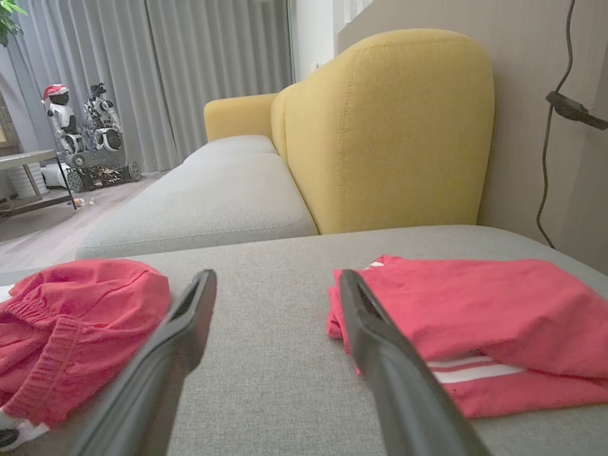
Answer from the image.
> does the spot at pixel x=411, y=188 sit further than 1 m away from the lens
No.
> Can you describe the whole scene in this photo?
Two gripper fingers reach over a grey sofa seat with a yellow backrest, and red clothing with white parts lies on either side of them. A cable hangs down the wall on the right. In the background are grey curtains and some robot-like machines, one wearing a red and white hat.
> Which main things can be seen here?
Sofa, red clothes, gripper fingers, curtains, cable, robot-like machines
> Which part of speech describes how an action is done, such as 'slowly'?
An adverb
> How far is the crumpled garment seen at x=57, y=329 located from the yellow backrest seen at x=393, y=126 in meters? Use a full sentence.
The real-world distance between the crumpled garment seen at x=57, y=329 and the yellow backrest seen at x=393, y=126 is approximately 0.565 m.
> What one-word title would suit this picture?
Laundry
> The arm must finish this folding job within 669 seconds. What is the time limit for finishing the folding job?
The time limit is 669 seconds.
